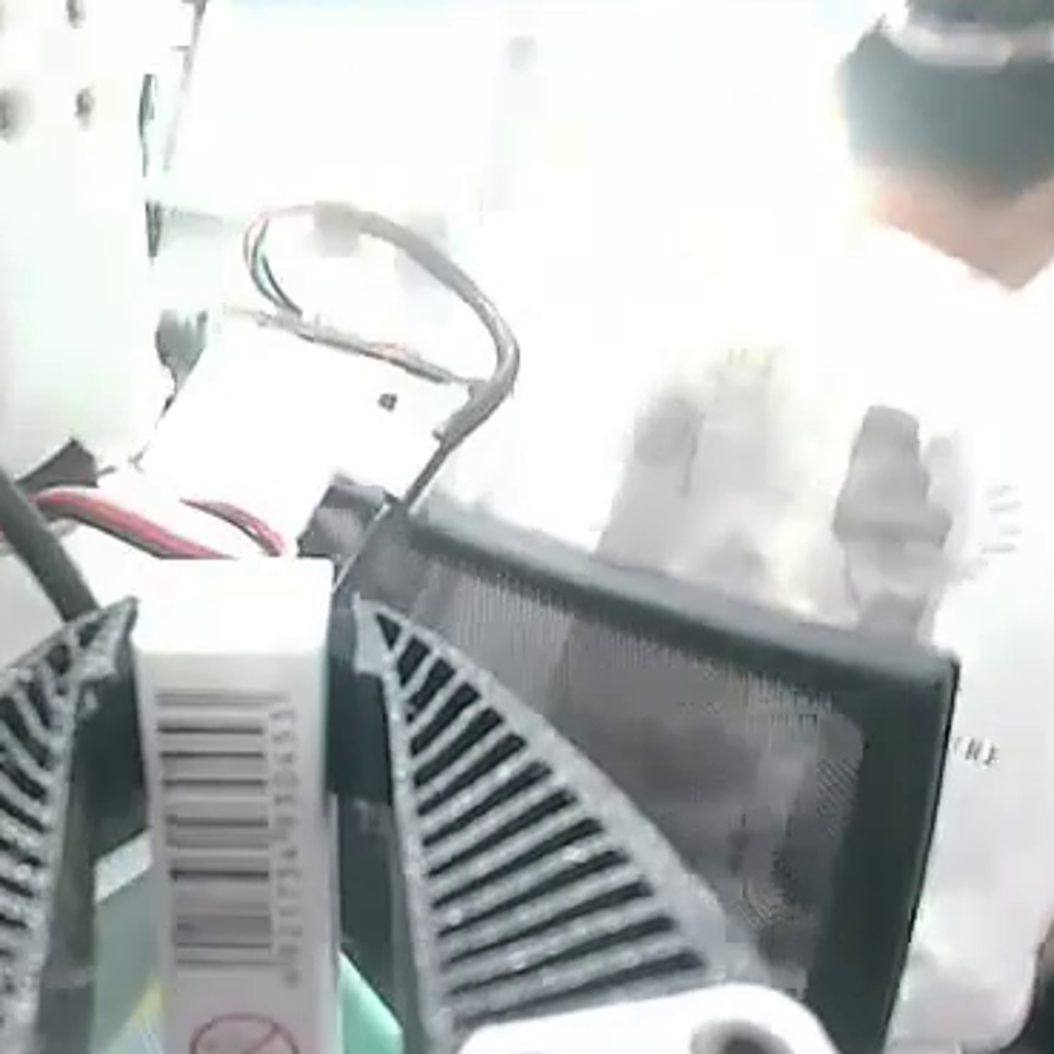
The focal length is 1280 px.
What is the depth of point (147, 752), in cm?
12.7
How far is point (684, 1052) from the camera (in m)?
0.08
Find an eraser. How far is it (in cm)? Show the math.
Position in the image: (232, 886)
Edges: (151, 868), (334, 864)
Span in pixels = sqrt((334 - 151)^2 + (868 - 864)^2) = 183 px
Physical span: about 1.9 cm
Distance = focal length * physical span / span in pixels = 1280 * 1.9 / 183 = 13.3 cm
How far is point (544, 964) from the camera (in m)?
0.09
